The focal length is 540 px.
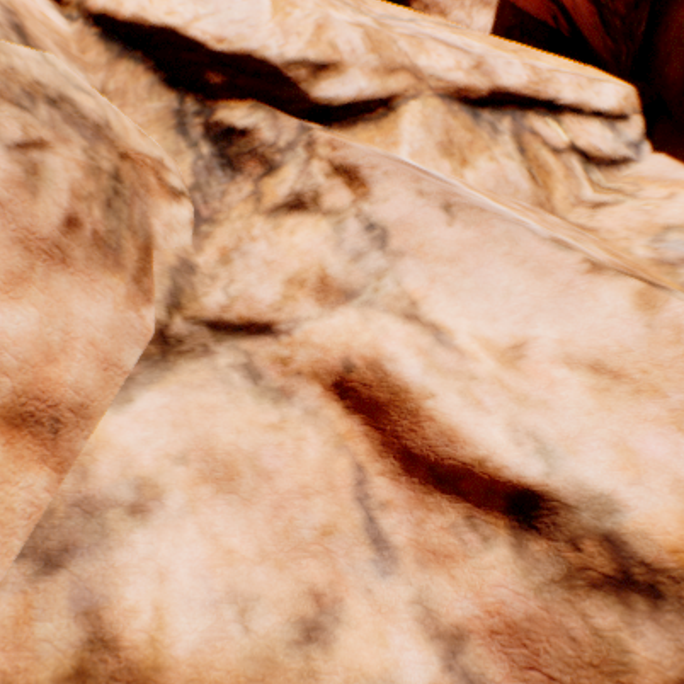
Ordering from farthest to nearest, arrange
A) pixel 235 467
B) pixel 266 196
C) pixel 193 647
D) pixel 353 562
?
1. pixel 266 196
2. pixel 235 467
3. pixel 353 562
4. pixel 193 647

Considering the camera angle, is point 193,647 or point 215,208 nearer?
point 193,647

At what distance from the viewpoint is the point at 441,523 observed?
2.74m

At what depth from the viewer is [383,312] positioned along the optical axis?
401cm

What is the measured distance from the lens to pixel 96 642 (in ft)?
8.03

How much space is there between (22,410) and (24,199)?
1470 millimetres

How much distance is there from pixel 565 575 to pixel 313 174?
13.3 ft

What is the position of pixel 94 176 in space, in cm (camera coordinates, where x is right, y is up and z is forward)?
(-187, 123, 447)

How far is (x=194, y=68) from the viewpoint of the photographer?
6653 mm

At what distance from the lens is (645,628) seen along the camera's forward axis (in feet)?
7.01

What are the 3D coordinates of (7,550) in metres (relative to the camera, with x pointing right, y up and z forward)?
(-1.70, -1.08, 2.80)

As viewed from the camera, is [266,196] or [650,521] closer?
[650,521]

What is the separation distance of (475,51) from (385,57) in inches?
50.2

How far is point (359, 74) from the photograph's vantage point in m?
6.49

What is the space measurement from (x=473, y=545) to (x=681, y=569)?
94 cm

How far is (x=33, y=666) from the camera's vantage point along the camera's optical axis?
2.38 meters

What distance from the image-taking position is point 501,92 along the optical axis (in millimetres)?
6546

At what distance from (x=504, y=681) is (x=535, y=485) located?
97cm

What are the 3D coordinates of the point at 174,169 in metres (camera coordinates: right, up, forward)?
(-1.54, 1.57, 5.42)

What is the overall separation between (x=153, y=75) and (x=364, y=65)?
2.38 meters

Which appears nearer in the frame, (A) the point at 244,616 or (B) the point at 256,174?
(A) the point at 244,616

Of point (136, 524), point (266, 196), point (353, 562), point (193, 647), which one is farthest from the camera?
point (266, 196)

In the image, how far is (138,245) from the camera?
4.58 meters
